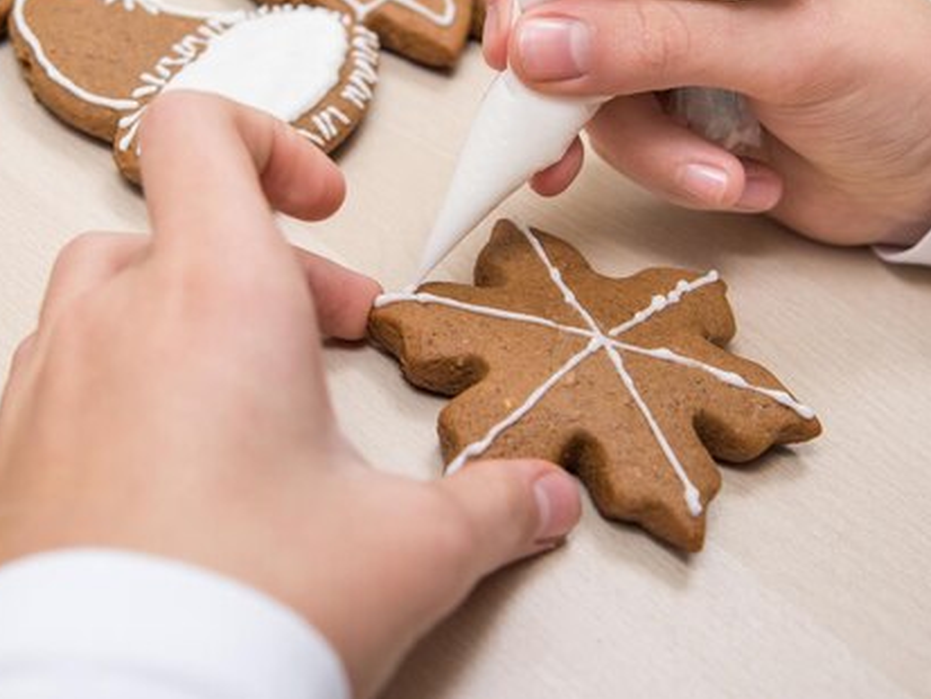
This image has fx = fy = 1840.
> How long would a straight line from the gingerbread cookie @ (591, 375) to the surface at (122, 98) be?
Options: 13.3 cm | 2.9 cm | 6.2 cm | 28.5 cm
13.3 cm
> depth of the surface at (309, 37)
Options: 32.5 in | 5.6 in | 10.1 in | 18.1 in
18.1 in
